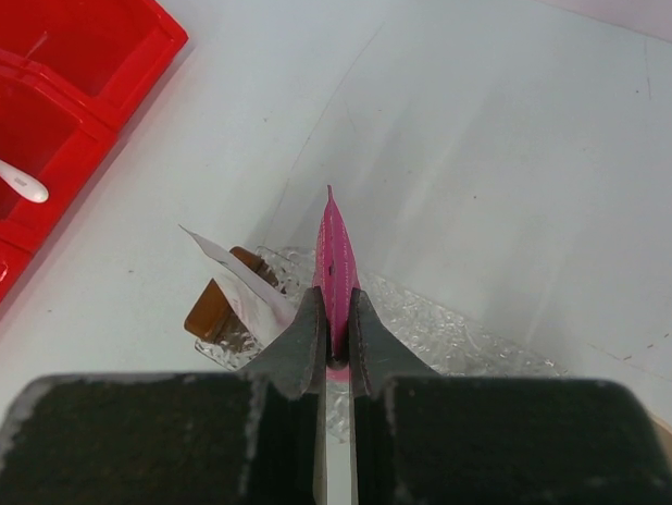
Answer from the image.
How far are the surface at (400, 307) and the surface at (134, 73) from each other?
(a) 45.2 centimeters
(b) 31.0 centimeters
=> (b)
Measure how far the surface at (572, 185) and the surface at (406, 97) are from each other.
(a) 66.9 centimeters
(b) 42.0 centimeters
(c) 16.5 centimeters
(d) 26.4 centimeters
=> (c)
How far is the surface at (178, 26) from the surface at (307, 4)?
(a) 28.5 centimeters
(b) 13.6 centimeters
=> (b)
